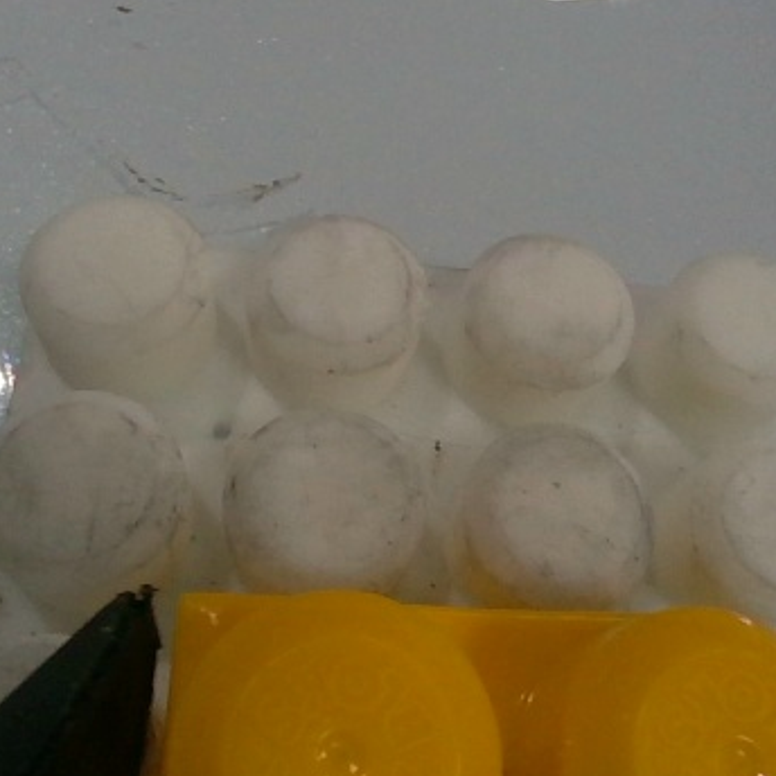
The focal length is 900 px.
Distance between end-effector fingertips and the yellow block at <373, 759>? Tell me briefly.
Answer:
The gap between the jaw tips and the yellow block at <373, 759> is about 3.6 cm.
